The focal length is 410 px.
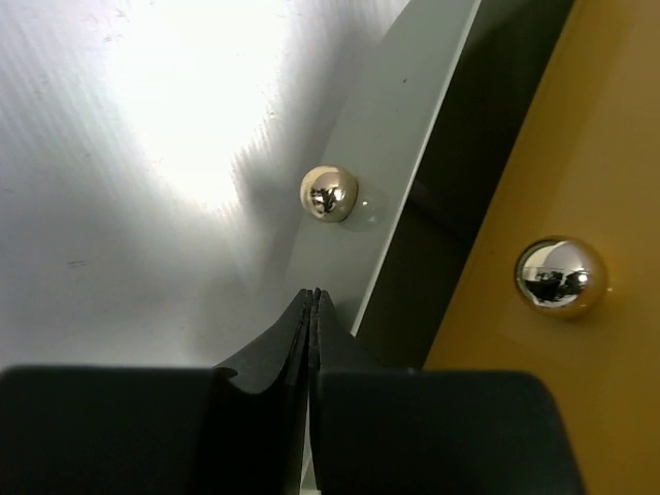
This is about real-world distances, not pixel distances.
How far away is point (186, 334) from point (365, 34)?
18.3cm

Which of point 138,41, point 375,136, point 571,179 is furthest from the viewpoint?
point 138,41

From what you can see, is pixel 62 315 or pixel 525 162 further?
pixel 62 315

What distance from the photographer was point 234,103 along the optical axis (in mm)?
192

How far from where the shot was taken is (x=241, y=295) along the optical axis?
0.218 meters

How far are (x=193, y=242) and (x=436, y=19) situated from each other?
143 mm

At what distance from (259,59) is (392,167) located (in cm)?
10.0

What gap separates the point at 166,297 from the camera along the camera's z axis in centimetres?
20.2

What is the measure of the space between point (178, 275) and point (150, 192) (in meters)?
0.043

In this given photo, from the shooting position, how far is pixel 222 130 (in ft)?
0.632

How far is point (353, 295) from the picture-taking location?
0.138m

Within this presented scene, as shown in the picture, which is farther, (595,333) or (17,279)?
(17,279)

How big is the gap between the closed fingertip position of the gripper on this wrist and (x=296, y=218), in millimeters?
80

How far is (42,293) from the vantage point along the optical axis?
6.99 inches

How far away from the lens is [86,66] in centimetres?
16.3

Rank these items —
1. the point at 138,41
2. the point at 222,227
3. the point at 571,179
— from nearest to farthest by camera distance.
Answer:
the point at 571,179 < the point at 138,41 < the point at 222,227

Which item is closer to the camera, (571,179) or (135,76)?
(571,179)

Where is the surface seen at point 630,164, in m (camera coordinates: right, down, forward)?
(0.081, -0.024, 0.108)

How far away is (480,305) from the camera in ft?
0.446

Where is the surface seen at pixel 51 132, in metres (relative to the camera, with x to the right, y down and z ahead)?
(-0.115, -0.050, 0.164)

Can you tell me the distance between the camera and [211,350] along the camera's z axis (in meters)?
0.219

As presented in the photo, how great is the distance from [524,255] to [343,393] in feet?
0.319

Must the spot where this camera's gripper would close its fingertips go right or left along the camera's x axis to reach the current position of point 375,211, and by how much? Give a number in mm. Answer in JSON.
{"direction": "right", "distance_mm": 22}

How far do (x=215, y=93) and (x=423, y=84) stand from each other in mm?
102

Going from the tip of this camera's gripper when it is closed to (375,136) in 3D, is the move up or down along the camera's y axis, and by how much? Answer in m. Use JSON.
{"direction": "up", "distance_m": 0.058}

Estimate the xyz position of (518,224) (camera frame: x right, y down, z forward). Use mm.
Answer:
(61, -10, 131)

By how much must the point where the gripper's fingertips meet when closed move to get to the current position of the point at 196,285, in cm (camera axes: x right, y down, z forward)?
(-6.2, 0.0, 5.7)
